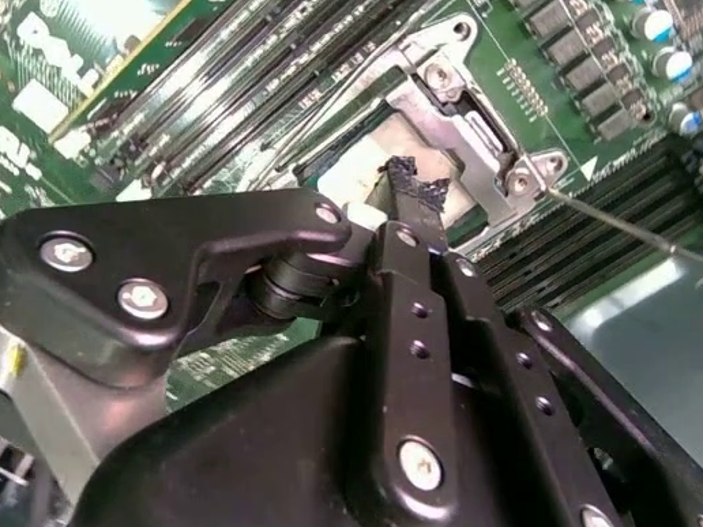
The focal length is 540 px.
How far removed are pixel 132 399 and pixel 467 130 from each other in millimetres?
125

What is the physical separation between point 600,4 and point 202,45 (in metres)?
0.117

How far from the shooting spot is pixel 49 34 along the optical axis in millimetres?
157

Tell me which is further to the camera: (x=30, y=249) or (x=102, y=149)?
(x=102, y=149)

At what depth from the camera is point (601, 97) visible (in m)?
0.162

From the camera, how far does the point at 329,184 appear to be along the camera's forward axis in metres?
0.176

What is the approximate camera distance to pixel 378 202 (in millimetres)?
154

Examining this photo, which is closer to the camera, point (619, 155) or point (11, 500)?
point (619, 155)

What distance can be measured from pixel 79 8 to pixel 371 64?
0.283ft

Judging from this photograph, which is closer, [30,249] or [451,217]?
[30,249]

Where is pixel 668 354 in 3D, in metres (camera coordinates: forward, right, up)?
(0.184, 0.109, -0.031)

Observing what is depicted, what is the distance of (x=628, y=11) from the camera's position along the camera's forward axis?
15.4cm

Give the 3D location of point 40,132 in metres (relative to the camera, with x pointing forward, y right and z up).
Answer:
(0.174, -0.101, 0.043)

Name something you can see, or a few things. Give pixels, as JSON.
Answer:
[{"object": "thin wire lever", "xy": [654, 240]}]

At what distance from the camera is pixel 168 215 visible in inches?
3.48

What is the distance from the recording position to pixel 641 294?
20.6 cm

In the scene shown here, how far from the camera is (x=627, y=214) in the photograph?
18.8 centimetres

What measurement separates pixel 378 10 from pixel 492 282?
106 mm
